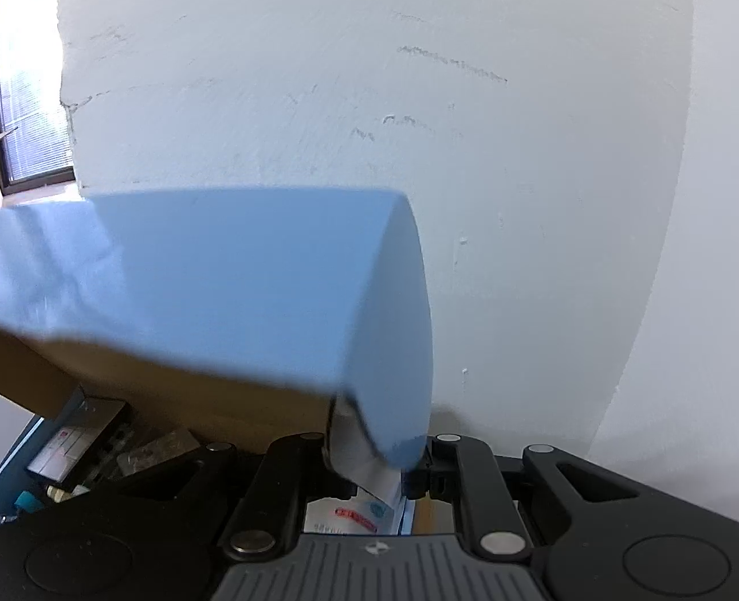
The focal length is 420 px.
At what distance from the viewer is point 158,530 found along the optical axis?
0.174 feet

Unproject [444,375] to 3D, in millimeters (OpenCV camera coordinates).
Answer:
(74, 74, 411)

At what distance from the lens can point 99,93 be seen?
30.8 centimetres

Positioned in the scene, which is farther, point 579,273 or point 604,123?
point 579,273

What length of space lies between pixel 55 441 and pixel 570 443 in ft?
1.746

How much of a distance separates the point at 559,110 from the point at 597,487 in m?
0.299

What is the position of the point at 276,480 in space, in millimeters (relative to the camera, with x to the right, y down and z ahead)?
(-17, 33, 73)

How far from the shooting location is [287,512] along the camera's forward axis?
0.063 m

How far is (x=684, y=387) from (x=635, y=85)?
250mm

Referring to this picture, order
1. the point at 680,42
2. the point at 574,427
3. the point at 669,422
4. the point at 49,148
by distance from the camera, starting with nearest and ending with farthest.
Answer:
the point at 680,42 → the point at 669,422 → the point at 574,427 → the point at 49,148

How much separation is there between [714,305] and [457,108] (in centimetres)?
25.0

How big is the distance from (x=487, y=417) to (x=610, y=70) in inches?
14.06

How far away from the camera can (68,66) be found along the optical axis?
0.294 m

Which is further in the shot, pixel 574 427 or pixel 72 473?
pixel 574 427

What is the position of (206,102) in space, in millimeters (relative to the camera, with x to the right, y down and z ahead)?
(-136, -165, 310)

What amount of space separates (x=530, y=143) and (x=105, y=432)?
410 mm

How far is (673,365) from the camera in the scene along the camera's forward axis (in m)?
0.299

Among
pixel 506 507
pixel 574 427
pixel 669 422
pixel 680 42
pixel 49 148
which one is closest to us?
pixel 506 507

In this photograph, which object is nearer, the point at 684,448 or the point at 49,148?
the point at 684,448

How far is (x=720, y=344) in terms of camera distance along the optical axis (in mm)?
236

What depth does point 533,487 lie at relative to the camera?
74 millimetres

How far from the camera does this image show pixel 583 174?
30.2cm

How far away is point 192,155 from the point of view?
332mm
